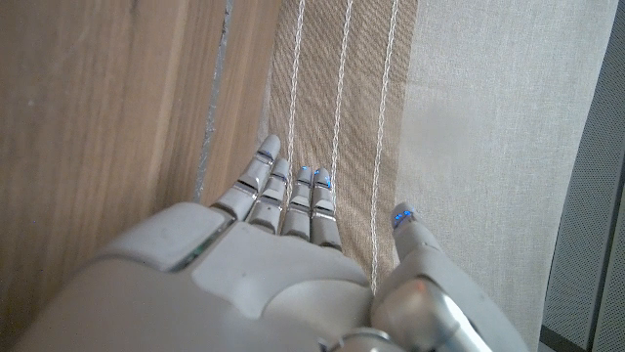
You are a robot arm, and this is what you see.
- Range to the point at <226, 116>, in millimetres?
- about 283 millimetres
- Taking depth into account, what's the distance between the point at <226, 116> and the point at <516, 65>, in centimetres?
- about 68.2 centimetres
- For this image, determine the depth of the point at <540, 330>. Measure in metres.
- about 0.597 metres
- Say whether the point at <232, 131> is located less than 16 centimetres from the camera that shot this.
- no
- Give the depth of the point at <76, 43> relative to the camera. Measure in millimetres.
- about 95 millimetres
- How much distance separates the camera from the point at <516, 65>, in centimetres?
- about 53.4 centimetres
